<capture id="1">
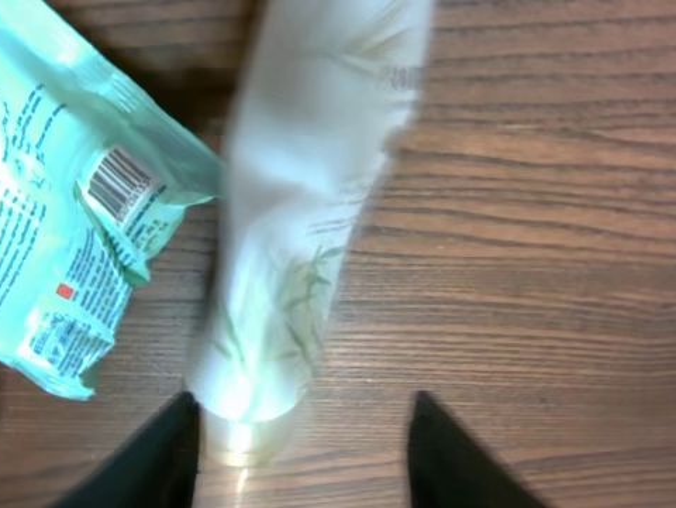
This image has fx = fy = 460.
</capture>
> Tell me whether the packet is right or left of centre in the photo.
left
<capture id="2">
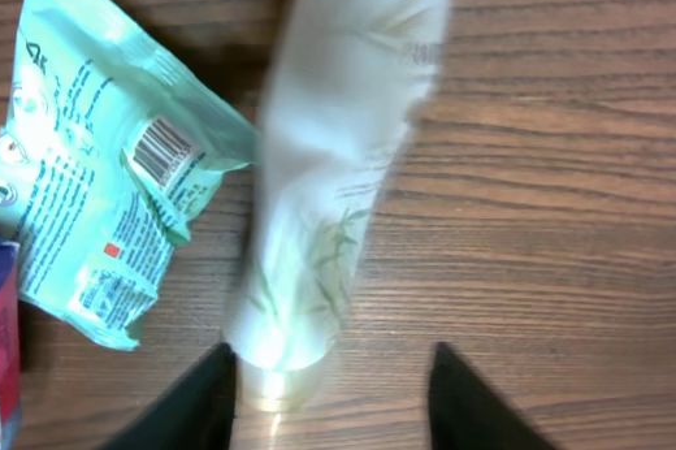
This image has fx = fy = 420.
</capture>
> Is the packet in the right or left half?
left
